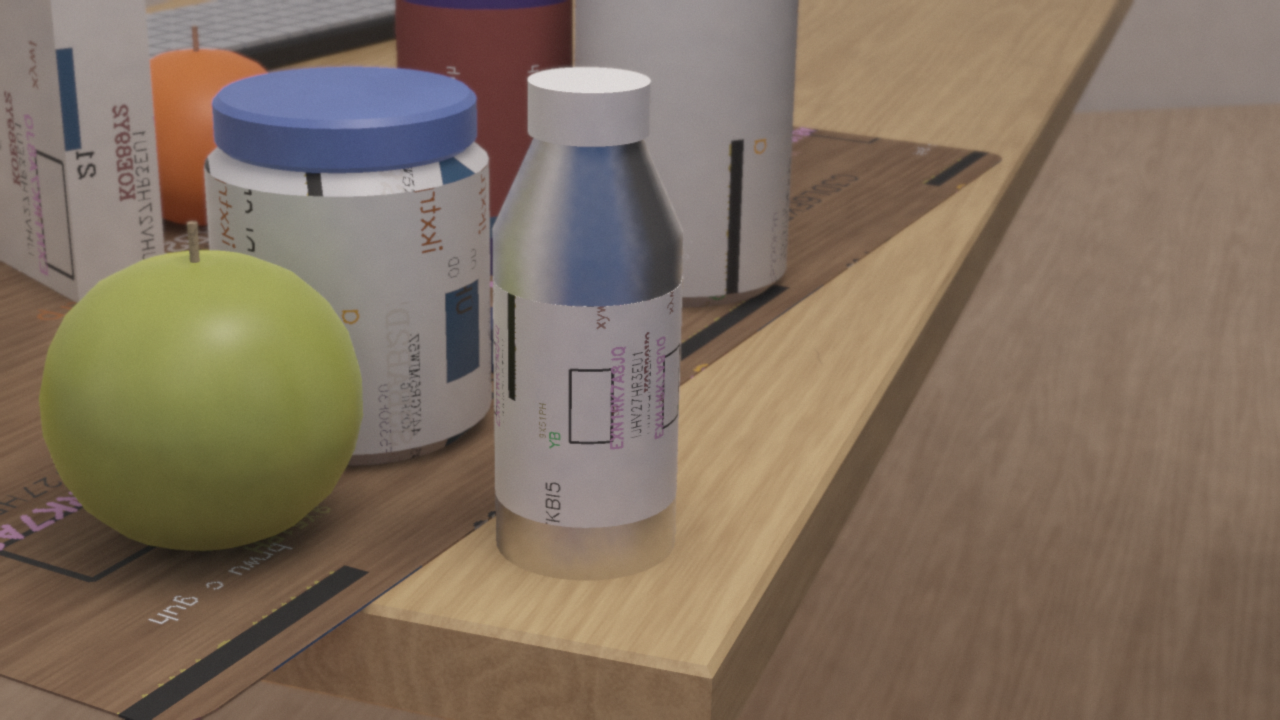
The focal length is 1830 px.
distance camera the jar located at [370, 231]
1. 50.2 cm
2. 91.0 cm
3. 27.7 cm
1. 50.2 cm
What is the depth value of the bottle located at [587, 336]?
1. 94.3 cm
2. 44.5 cm
2. 44.5 cm
Is the point at [301, 38] nearer to the camera than the point at [113, 705], or the other way round?
1. the point at [113, 705]
2. the point at [301, 38]
1. the point at [113, 705]
What is the distance between the camera and the point at [767, 20]?
1. 63.8 cm
2. 31.7 cm
1. 63.8 cm
distance from camera to the point at [906, 447]?
1. 58.4 cm
2. 118.5 cm
3. 240.5 cm
3. 240.5 cm
Could you check which is nearer to the camera, the point at [287, 540] or the point at [859, 254]?
1. the point at [287, 540]
2. the point at [859, 254]
1. the point at [287, 540]
